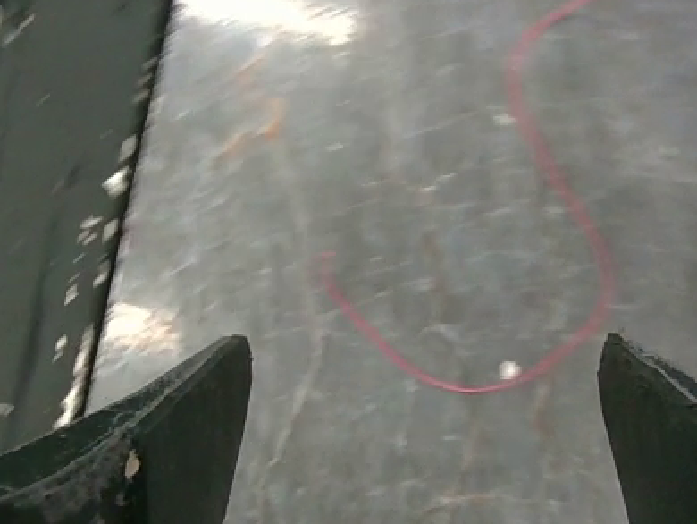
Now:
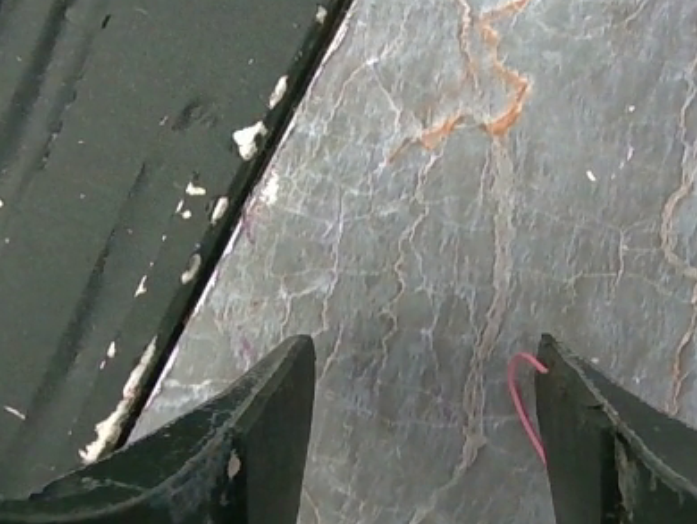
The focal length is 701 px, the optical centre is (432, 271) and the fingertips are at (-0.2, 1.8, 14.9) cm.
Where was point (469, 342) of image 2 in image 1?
[295, 269]
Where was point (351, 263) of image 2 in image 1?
[204, 241]
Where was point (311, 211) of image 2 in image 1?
[170, 216]
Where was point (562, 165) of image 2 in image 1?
[315, 146]
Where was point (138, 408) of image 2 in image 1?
[89, 379]
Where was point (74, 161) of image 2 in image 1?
[5, 226]
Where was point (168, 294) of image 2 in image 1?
[89, 295]
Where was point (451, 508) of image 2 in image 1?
[319, 384]
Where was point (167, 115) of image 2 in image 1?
[59, 181]
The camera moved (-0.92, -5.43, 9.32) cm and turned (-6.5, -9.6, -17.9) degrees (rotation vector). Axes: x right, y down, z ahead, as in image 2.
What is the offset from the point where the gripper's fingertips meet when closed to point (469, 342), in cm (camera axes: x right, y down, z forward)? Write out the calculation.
Same point in image 1: (295, 269)
Lens distortion: small
Corrected for the turn = (295, 269) rotated by (6.5, 9.6, 17.9) degrees = (431, 167)
Parallax in y = 167 − 342 = -175 px
Pixels from centre = 167 − 271 = -104 px
Depth = (focal length × move down − pixels from centre × move ahead) ÷ parallax = (701 × (-5.43) − (-104) × 9.32) ÷ (-175) = (-3806.43 − (-969.28)) ÷ (-175) = -2837.15 ÷ (-175) = 16.2 cm
Right of the camera = (x − centre x) × depth ÷ focal length = (469 − 432) × 16.2 ÷ 701 = 0.9 cm
Down from the camera = (y − centre y) × depth ÷ focal length = (342 − 271) × 16.2 ÷ 701 = 1.6 cm
From the fingertips = (right, down, depth) − fingertips = (0.9, 1.6, 16.2) − (-0.2, 1.8, 14.9) = (1.1, -0.2, 1.3) cm
Would closing now pinch that exact spot? maybe
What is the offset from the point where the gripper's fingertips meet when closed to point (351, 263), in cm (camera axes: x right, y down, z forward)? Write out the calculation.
Same point in image 1: (204, 241)
Lens distortion: small
Corrected for the turn = (204, 241) rotated by (6.5, 9.6, 17.9) degrees = (356, 115)
Parallax in y = 115 − 263 = -148 px
Pixels from centre = 115 − 271 = -156 px
Depth = (focal length × move down − pixels from centre × move ahead) ÷ parallax = (701 × (-5.43) − (-156) × 9.32) ÷ (-148) = (-3806.43 − (-1453.92)) ÷ (-148) = -2352.51 ÷ (-148) = 15.9 cm
Right of the camera = (x − centre x) × depth ÷ focal length = (351 − 432) × 15.9 ÷ 701 = -1.8 cm
Down from the camera = (y − centre y) × depth ÷ focal length = (263 − 271) × 15.9 ÷ 701 = -0.2 cm
From the fingertips = (right, down, depth) − fingertips = (-1.8, -0.2, 15.9) − (-0.2, 1.8, 14.9) = (-1.6, -2.0, 1.0) cm
Would closing now pinch that exact spot? no
